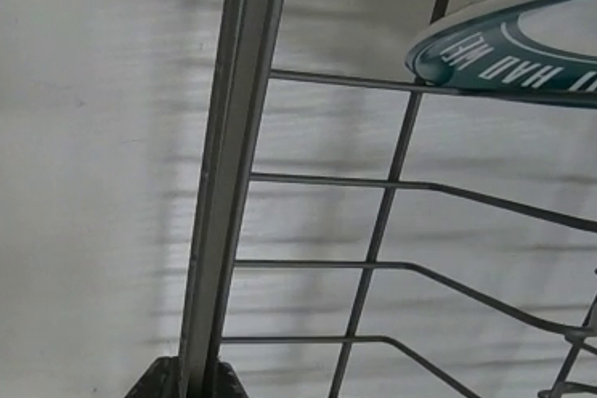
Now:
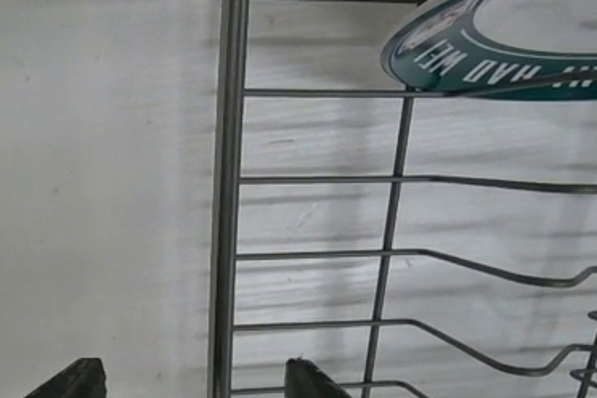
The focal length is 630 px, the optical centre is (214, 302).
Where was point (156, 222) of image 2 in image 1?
[107, 213]
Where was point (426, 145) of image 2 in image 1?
[421, 143]
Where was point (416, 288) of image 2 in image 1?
[392, 300]
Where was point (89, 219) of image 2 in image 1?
[25, 205]
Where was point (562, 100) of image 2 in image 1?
[574, 107]
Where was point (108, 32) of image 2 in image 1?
out of view
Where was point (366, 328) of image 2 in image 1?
[338, 344]
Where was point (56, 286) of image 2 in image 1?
out of view
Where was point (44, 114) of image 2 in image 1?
out of view
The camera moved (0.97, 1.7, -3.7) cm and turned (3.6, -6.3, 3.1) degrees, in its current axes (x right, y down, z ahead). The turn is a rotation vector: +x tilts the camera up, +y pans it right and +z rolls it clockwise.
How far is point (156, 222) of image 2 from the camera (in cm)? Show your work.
Same point in image 1: (107, 213)
Lens distortion: small
With the camera's turn undone = (107, 213) rotated by (-3.6, 6.3, -3.1) degrees = (174, 258)
Shift in y = 258 − 222 = 36 px
Pixels from centre = 258 − 302 = -44 px
Depth = (focal length × move down − pixels from centre × move ahead) / shift = (630 × 1.7 − (-44) × (-3.7)) / 36 = (1071 − 162.8) / 36 = 908.2 / 36 = 25.2 cm
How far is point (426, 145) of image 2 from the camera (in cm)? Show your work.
Same point in image 1: (421, 143)
Lens distortion: small
With the camera's turn undone = (421, 143) rotated by (-3.6, 6.3, -3.1) degrees = (489, 166)
Shift in x = 489 − 426 = 63 px
Pixels from centre = 489 − 214 = 275 px
Depth = (focal length × move right − pixels from centre × move ahead) / shift = (630 × 0.97 − 275 × (-3.7)) / 63 = (611.1 − (-1017.5)) / 63 = 1628.6 / 63 = 25.9 cm
